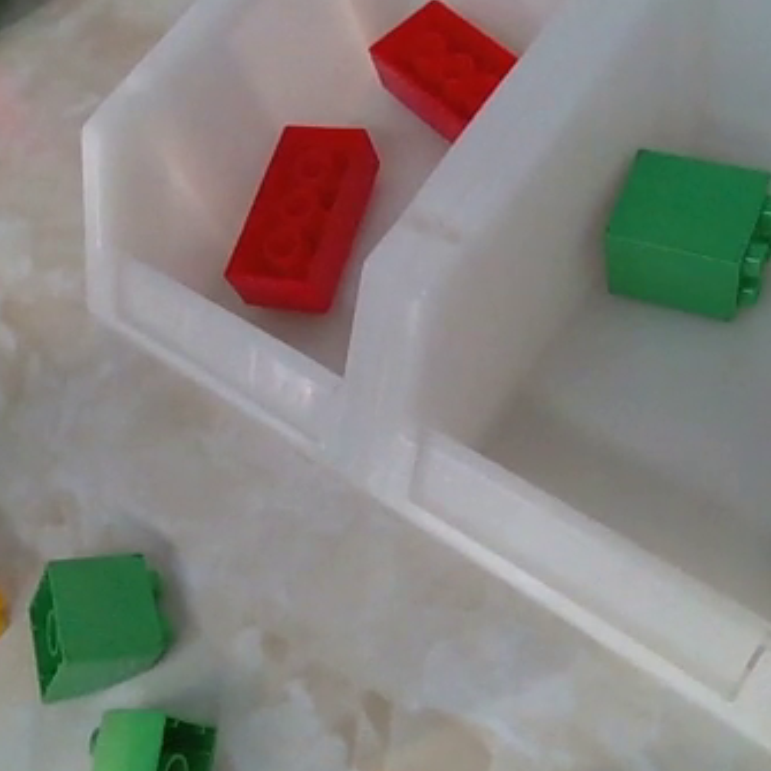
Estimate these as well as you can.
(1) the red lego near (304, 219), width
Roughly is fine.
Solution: Approx. 4 centimetres.
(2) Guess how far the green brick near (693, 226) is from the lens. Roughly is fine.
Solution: Approx. 25 centimetres.
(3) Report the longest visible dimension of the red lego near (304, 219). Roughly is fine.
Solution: Approx. 7 centimetres.
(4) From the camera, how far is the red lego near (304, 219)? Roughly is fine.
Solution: Approx. 30 centimetres.
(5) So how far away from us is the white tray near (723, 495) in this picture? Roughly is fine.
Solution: Approx. 25 centimetres.
